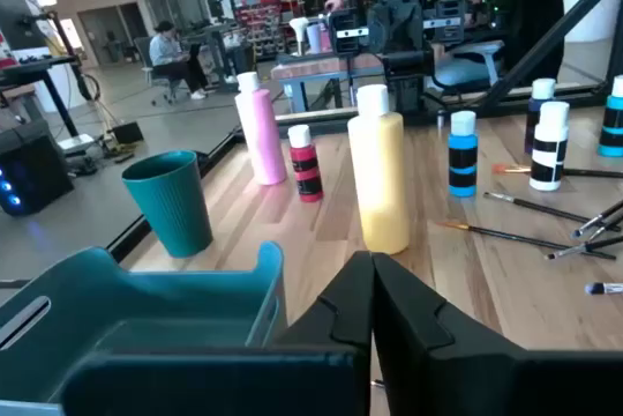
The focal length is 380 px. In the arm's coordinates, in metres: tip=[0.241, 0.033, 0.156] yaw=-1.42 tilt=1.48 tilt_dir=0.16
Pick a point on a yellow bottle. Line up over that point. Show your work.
Yellow bottle: pixel (377, 168)
Spot straight below the gripper: below the image
Offset right in the image ~ 0.019 m
Offset up in the image ~ 0.233 m
Image right, in the arm's axes = (cos(yaw), sin(yaw)) = (cos(-1.42), sin(-1.42)) = (0.150, -0.989)
Image up, in the arm's axes = (-sin(yaw), cos(yaw)) = (0.989, 0.150)
Move = offset right * image right + offset up * image up = 0.019 * (0.150, -0.989) + 0.233 * (0.989, 0.150) = (0.233, 0.016) m
Goal = tip + move = (0.241, 0.033) + (0.233, 0.016) = (0.474, 0.049) m
Length of the move = sqrt(0.233**2 + 0.016**2) = 0.234 m
Already lined up (within 0.02 m)? 0.234 >= 0.02, so no
